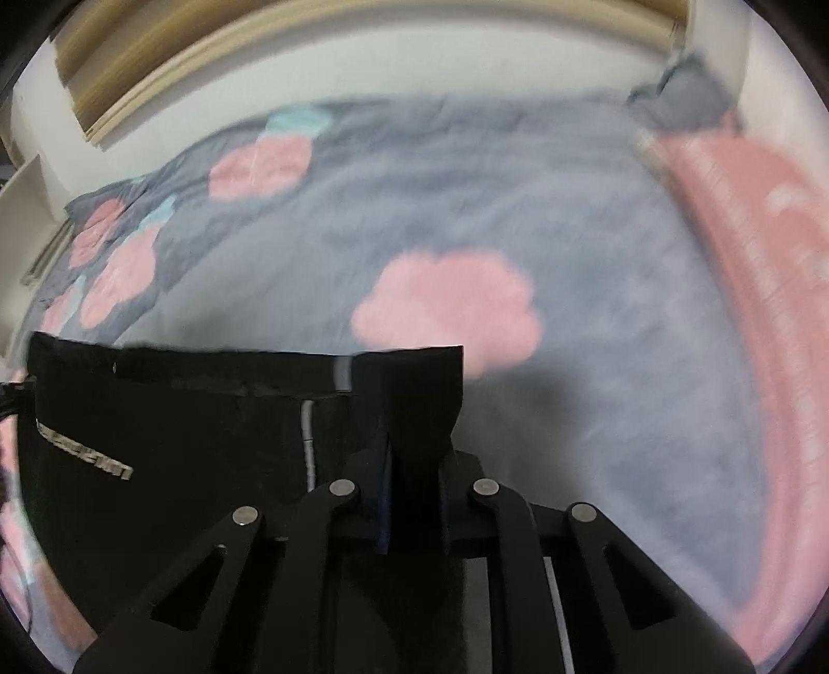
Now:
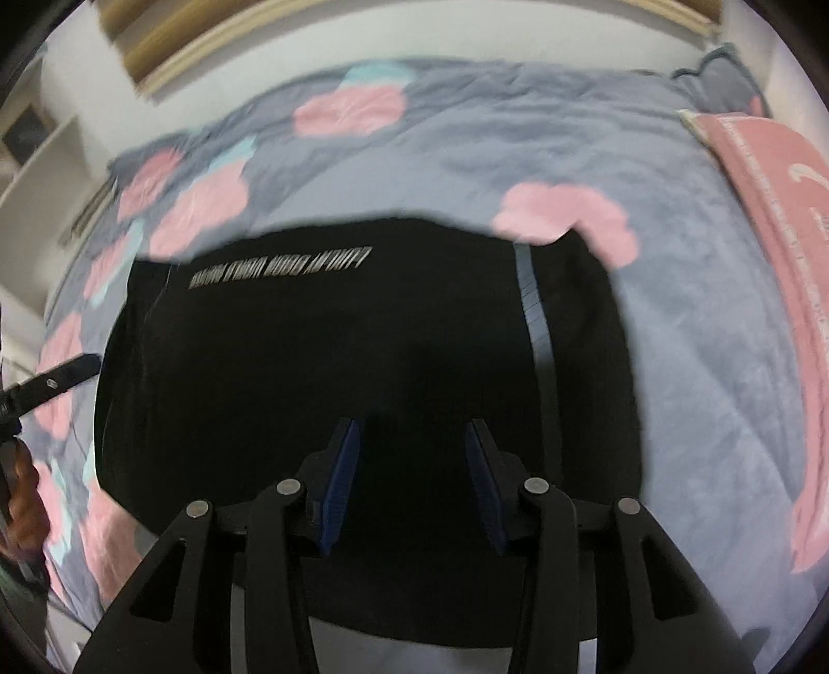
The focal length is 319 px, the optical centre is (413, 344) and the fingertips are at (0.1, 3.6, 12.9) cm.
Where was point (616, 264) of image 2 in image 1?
[500, 366]
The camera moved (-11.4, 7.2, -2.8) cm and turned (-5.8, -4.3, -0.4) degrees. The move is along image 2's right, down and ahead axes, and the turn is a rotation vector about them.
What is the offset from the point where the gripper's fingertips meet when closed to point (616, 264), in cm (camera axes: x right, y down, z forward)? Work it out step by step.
Match in image 1: (500, 366)
Lens distortion: too large to triangulate
Depth by eye ≈ 26.4 cm
Right of the camera ≈ 20.3 cm
Down from the camera ≈ -8.0 cm
From the fingertips = (right, down, depth) - fingertips = (20.3, -8.0, 26.4) - (0.1, 3.6, 12.9) = (20.2, -11.6, 13.5) cm
Would closing now pinch that exact spot? no
